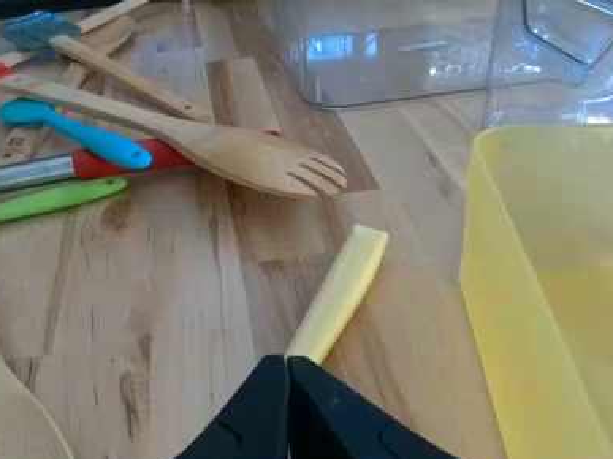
Q1. wrist camera: gripper needs up or down to point at the wooden fork at x=201, y=146?
A1. Up, in its own frame.

Q2. Determine the axial distance between the fingertips and the wooden fork at x=201, y=146. No need to be exact.
A2. 20 cm.

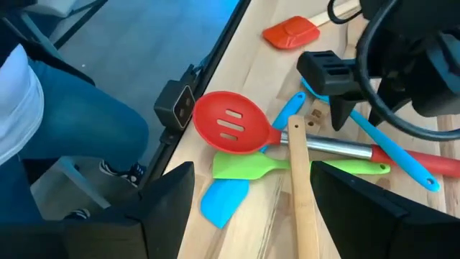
Q3. wrist camera: gripper needs up or down to point at the wooden handle?
A3. Down, in its own frame.

Q4. Determine the axial distance between the fingertips and the red slotted spoon. No need to be exact.
A4. 17 cm.

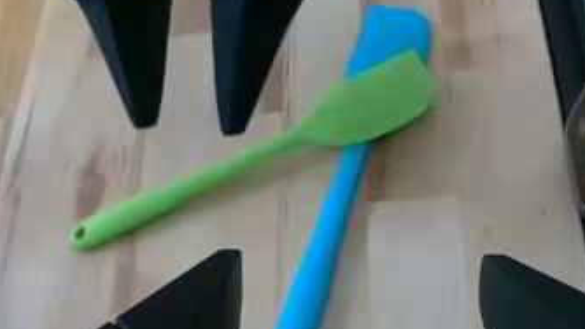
Q5. Determine the axial distance between the fingertips and the green spatula at x=247, y=161. No need to be exact.
A5. 19 cm.

